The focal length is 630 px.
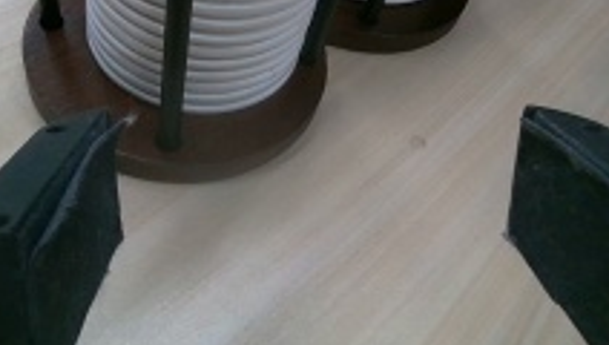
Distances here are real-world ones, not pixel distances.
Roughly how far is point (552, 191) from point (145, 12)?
0.394ft

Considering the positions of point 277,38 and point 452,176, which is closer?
point 277,38

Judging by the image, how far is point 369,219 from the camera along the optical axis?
20.9 cm

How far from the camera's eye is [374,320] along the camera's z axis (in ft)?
0.622

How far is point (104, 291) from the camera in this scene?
0.568 feet

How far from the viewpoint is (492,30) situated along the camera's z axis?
0.286 meters

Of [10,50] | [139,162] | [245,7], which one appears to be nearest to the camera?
[245,7]

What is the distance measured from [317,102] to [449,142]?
55 mm

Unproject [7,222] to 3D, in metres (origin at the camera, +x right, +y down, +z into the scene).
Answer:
(-0.032, 0.005, 0.066)

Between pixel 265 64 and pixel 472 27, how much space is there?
0.129 m

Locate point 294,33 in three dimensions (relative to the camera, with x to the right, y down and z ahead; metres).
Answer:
(-0.003, -0.044, 0.194)

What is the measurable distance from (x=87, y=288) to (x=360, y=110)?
161mm

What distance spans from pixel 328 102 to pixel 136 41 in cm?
8.1

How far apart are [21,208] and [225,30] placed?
113 mm

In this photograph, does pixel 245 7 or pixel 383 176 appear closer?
pixel 245 7

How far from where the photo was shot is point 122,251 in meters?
0.181

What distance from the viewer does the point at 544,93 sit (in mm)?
269

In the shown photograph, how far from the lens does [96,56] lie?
0.201 metres

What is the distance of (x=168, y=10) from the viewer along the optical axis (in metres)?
0.146

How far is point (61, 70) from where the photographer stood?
0.648 feet

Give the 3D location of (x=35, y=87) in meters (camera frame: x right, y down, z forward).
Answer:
(-0.086, -0.027, 0.192)

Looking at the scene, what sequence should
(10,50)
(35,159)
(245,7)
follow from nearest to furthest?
(35,159) < (245,7) < (10,50)
